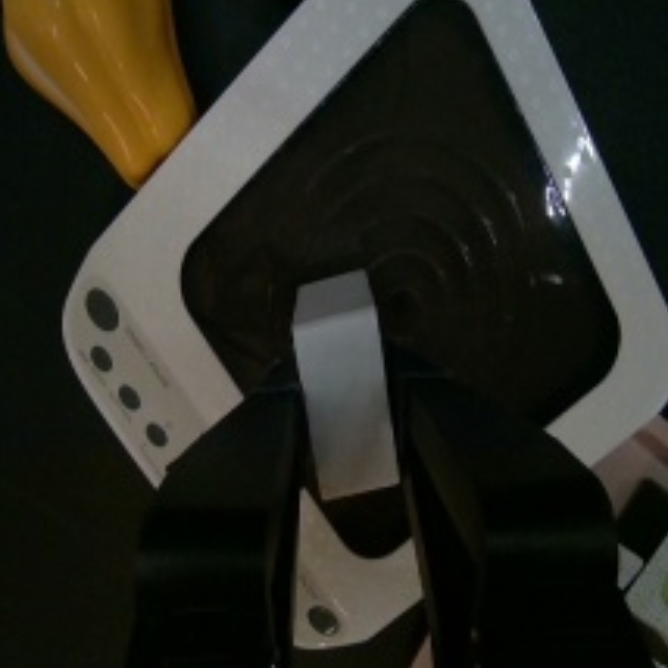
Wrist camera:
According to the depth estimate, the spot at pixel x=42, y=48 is 0.152m from the camera.
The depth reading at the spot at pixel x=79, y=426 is 0.221m.
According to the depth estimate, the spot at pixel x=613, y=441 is 0.197m from the camera.
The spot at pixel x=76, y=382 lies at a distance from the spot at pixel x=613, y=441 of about 0.228m.
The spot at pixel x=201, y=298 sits 0.195m from the camera.
